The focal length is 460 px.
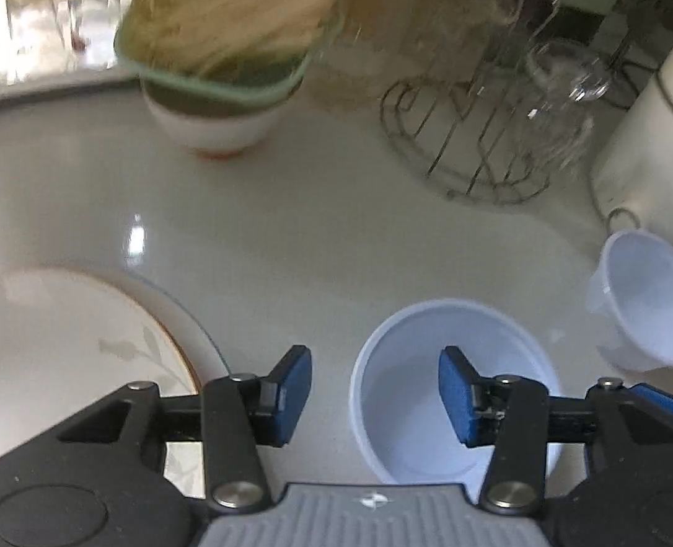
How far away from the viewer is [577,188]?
0.399 meters

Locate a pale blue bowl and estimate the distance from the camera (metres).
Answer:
[403,392], 0.268 metres

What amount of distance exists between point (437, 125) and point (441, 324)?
0.217 m

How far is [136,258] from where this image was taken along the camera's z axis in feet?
0.940

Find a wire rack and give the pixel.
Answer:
(470, 132)

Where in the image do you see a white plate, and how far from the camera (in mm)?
(24,355), 222 mm

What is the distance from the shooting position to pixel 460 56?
13.98 inches

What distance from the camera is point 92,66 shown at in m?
0.347

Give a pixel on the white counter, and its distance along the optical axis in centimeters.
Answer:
(266,226), 31.7 centimeters

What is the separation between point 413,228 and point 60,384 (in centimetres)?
26.0

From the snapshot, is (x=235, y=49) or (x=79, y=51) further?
(x=79, y=51)

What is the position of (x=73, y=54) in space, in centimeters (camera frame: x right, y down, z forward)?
(-25.3, -20.0, 35.3)

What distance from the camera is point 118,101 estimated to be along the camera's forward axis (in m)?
0.355

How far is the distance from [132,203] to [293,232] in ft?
0.389

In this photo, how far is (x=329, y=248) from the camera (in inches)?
12.47

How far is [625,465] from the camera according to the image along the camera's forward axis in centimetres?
6.0

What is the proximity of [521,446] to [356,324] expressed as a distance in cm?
21.8

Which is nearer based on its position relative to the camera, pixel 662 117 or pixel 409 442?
pixel 409 442

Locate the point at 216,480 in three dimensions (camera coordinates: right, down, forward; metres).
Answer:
(-0.019, 0.032, 0.066)

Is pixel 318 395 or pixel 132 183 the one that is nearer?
pixel 318 395

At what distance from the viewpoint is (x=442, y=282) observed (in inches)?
12.49
